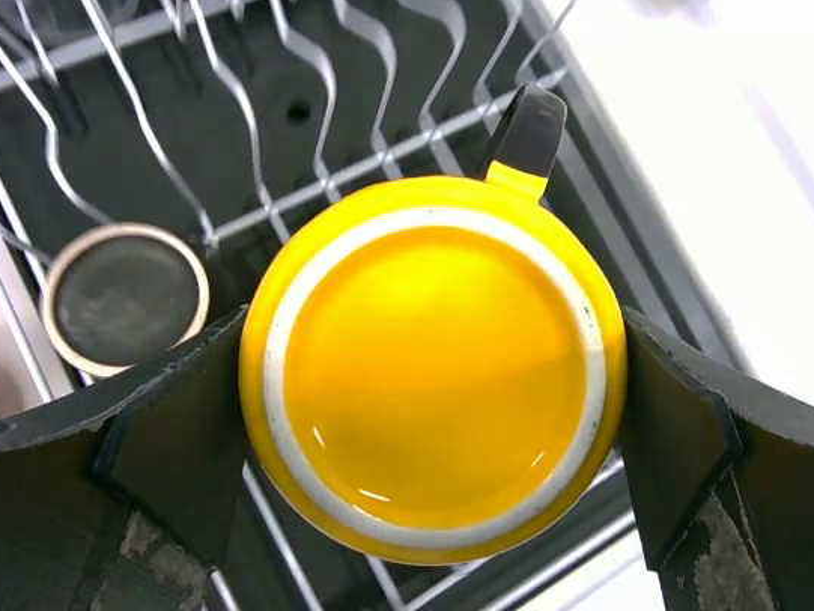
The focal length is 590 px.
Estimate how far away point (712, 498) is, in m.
0.089
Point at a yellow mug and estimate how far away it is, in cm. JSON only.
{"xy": [434, 355], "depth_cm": 12.0}
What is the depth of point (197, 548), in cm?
10.6
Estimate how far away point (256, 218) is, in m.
0.295
